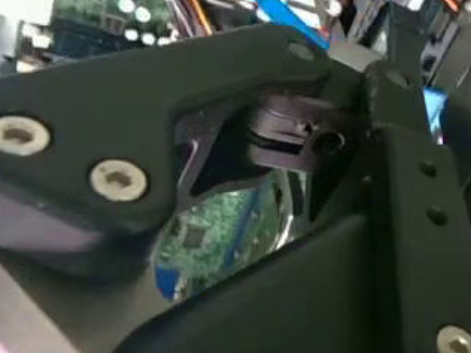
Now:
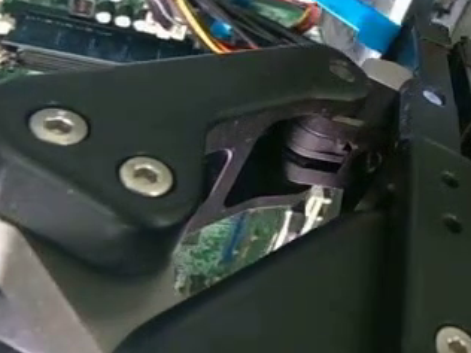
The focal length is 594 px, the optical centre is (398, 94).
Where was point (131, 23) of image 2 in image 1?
[156, 40]
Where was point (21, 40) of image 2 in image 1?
[57, 53]
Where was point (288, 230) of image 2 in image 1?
[288, 233]
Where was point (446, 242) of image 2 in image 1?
on the gripper
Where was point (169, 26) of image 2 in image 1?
hidden
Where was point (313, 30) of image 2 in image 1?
hidden
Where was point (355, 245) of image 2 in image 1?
on the gripper
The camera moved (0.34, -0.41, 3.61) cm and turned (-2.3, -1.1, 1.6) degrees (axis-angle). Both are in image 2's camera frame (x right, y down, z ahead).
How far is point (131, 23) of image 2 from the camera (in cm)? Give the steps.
Same point in image 1: (156, 40)
Lens distortion: small
Without the rotation = (156, 40) rotated by (2.3, 1.1, -1.6) degrees = (166, 23)
Disparity in x = 166 − 131 = 35 px
Pixels from centre = 166 − 398 = -232 px
Depth = (focal length × move right − pixels from centre × move ahead) ÷ disparity = (594 × 0.34 − (-232) × 3.61) ÷ 35 = (201.96 − (-837.52)) ÷ 35 = 1039.48 ÷ 35 = 29.7 cm
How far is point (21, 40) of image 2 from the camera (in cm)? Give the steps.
Same point in image 1: (57, 53)
Lens distortion: too large to triangulate
Depth ≈ 27.7 cm
